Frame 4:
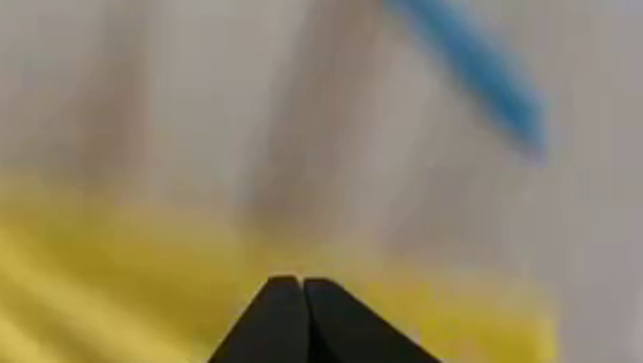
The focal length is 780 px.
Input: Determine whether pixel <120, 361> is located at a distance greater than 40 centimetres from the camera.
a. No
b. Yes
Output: a
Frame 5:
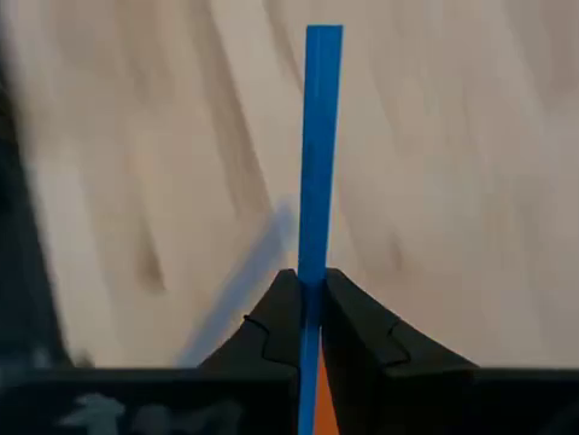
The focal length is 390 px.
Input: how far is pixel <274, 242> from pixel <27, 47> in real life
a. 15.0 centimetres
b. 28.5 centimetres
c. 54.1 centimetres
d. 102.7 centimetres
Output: b
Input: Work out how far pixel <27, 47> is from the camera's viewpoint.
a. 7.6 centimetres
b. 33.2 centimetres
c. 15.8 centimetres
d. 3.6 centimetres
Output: b
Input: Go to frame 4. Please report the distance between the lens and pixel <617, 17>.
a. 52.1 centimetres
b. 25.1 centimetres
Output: b
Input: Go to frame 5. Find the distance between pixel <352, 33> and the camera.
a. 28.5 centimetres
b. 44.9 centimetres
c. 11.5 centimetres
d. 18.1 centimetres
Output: a
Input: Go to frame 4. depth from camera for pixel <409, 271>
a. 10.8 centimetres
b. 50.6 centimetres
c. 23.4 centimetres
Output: c
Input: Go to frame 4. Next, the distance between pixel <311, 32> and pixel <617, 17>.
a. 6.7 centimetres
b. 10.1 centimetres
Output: b
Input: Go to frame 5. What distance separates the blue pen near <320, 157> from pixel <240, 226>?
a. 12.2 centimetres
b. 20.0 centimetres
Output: b
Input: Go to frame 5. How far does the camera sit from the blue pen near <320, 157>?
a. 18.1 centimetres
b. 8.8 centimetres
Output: b
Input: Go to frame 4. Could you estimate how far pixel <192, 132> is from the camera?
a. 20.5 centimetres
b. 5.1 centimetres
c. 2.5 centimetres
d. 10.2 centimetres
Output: a
